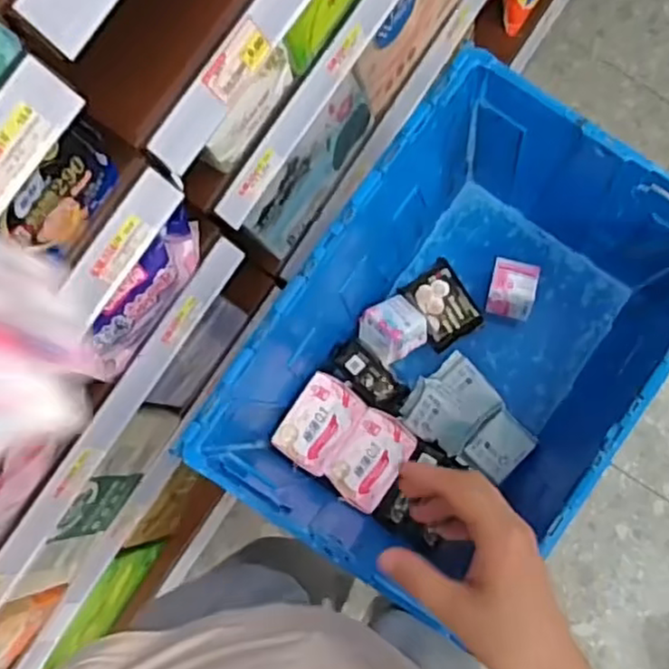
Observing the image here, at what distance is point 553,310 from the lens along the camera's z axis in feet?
3.405

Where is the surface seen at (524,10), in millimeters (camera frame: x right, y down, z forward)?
(400, -660, 1395)

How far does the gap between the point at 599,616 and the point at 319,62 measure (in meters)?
1.250

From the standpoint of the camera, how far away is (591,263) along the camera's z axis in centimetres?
103.7

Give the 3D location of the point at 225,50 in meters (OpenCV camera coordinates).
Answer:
(-0.084, -0.242, 0.635)

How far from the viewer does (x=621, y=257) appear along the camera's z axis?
976 mm

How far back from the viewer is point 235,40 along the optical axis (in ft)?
2.082

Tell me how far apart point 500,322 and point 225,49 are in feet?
1.915

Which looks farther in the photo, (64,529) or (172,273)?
(64,529)

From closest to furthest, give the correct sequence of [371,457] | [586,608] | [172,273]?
[172,273] → [371,457] → [586,608]

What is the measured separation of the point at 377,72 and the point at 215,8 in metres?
0.429

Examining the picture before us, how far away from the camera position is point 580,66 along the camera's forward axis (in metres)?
1.605

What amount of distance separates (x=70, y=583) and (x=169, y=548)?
315 mm

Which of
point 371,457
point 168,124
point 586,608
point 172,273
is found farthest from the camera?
point 586,608

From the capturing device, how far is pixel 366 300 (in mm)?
1029

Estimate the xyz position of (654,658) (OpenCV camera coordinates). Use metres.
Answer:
(0.704, 0.716, 1.339)

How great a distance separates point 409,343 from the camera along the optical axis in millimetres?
995

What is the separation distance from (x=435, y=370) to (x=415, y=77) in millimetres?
482

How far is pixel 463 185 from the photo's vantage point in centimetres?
108.0

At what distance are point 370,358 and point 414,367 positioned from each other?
0.296 feet

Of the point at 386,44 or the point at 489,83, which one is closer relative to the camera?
the point at 489,83

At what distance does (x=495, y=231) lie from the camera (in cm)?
108.0

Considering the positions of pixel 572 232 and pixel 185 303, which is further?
pixel 572 232
